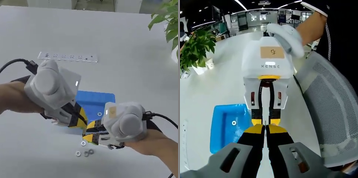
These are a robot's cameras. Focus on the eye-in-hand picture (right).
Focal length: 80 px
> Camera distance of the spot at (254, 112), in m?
0.15 m
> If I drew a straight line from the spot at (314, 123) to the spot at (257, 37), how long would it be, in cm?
109 cm
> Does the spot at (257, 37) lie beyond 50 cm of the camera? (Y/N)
Y
